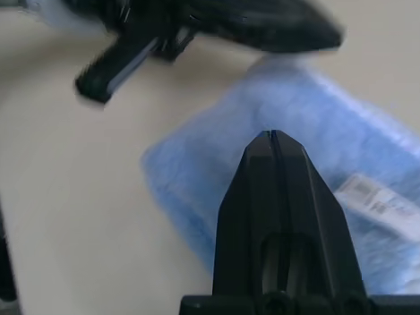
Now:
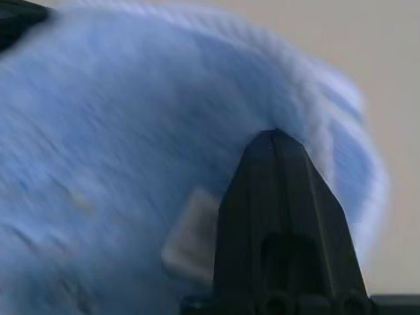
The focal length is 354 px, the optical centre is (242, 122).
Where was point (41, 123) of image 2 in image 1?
hidden
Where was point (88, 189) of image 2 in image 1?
hidden
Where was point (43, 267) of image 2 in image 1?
hidden
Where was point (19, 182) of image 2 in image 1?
hidden
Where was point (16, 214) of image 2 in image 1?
hidden
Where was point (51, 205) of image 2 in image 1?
hidden
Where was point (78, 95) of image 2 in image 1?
hidden
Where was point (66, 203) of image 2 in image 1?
hidden
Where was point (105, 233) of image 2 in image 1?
hidden
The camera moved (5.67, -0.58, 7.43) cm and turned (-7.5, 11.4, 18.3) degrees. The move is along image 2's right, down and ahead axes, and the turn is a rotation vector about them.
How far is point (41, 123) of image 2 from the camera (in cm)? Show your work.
Same point in image 1: hidden, so can't triangulate
Estimated depth ≈ 14.2 cm
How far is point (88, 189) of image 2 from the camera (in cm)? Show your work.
Same point in image 1: hidden, so can't triangulate
Estimated depth ≈ 13.0 cm
